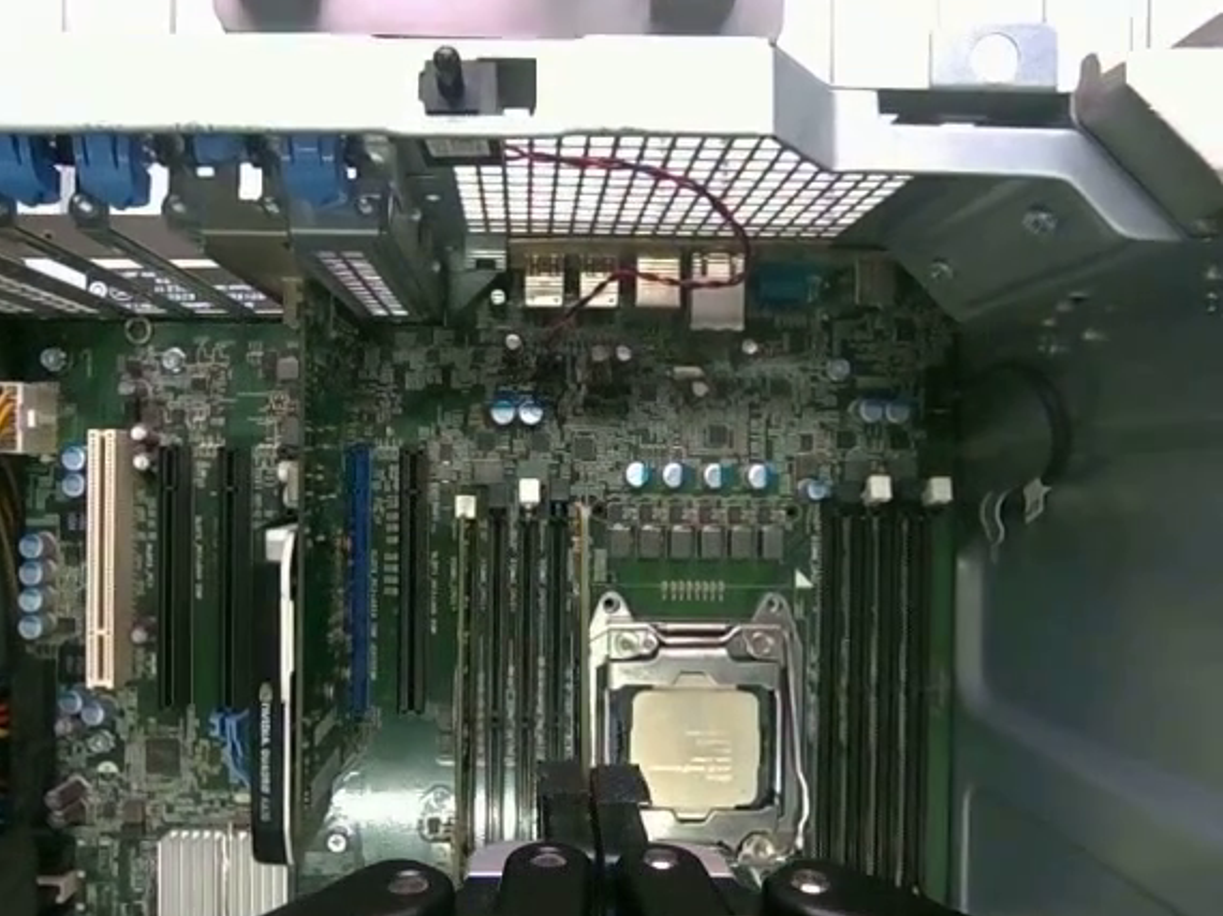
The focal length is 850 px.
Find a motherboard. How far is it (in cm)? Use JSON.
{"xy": [400, 569], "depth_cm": 29.0}
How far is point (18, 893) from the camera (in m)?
0.257
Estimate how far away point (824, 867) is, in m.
0.112
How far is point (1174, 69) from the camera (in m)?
0.147
